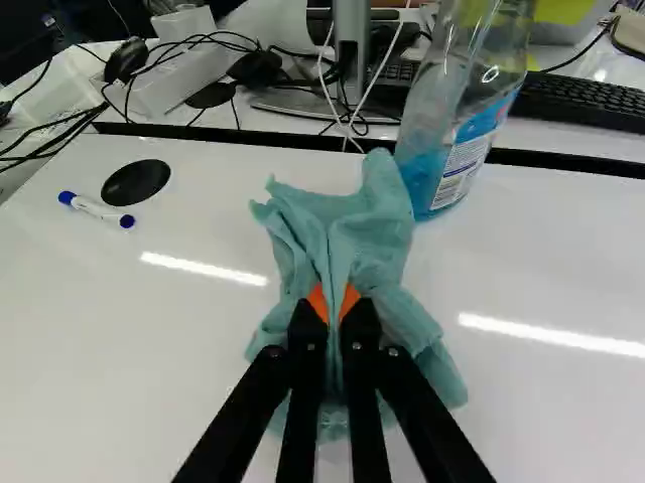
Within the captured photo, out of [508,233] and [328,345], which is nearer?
[328,345]

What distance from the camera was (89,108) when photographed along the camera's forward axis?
0.485 m

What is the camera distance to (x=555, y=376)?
0.584 feet

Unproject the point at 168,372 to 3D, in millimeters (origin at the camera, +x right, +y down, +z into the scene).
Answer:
(-132, 99, 193)

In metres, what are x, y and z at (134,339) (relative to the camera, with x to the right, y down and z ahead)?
(-0.173, 0.077, 0.208)

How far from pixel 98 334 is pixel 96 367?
30mm

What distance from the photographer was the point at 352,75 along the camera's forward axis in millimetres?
339

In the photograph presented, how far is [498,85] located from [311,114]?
266 mm

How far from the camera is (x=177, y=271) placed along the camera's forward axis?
0.243 metres

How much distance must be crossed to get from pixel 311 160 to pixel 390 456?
31.6 cm

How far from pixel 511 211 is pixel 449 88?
0.551ft

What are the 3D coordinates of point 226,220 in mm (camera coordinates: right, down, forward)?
(-121, -35, 275)

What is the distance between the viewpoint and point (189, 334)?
209 millimetres

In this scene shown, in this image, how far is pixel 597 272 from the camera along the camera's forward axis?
0.724ft

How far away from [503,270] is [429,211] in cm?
8.8

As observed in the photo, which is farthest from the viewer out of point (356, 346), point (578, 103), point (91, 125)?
point (91, 125)

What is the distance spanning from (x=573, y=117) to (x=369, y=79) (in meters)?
0.294

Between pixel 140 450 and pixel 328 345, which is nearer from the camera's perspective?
pixel 328 345

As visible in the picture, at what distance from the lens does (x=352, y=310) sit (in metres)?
0.131

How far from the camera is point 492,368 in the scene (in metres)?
0.184

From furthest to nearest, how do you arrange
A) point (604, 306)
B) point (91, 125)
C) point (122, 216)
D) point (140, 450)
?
point (91, 125) → point (122, 216) → point (604, 306) → point (140, 450)

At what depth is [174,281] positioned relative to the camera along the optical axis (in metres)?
0.237

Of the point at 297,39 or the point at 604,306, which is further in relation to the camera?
the point at 297,39
